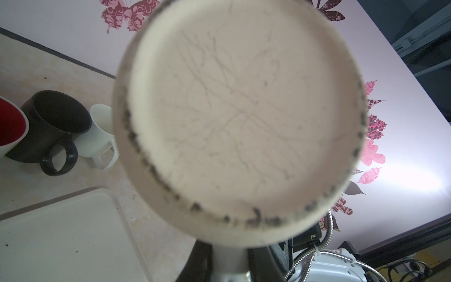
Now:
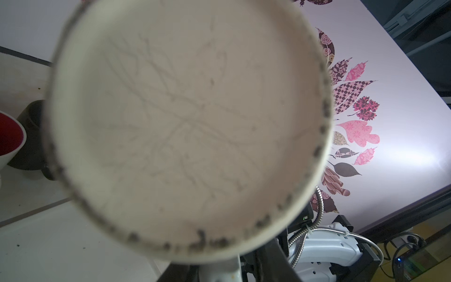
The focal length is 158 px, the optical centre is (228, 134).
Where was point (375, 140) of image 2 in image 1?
[381, 159]
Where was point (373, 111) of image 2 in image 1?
[380, 131]
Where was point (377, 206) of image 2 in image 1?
[380, 227]
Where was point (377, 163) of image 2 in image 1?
[381, 184]
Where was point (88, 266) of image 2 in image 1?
[79, 272]
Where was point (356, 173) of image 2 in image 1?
[360, 191]
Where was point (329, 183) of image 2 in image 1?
hidden
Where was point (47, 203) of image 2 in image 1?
[42, 200]
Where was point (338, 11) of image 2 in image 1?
[350, 28]
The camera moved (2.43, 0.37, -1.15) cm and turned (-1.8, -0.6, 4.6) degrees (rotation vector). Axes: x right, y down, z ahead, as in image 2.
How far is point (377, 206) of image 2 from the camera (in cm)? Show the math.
In image 1: (380, 227)
Lens distortion: small, but non-square pixels can throw off triangulation
Estimated depth ≈ 60.4 cm
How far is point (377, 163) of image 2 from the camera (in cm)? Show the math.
In image 1: (381, 184)
Lens distortion: small
Corrected for the turn = (381, 184) rotated by (1.8, 0.6, -4.6) degrees = (386, 167)
Parallax in x = 386 - 377 = 9 px, too small to triangulate
Estimated depth ≈ 59.9 cm
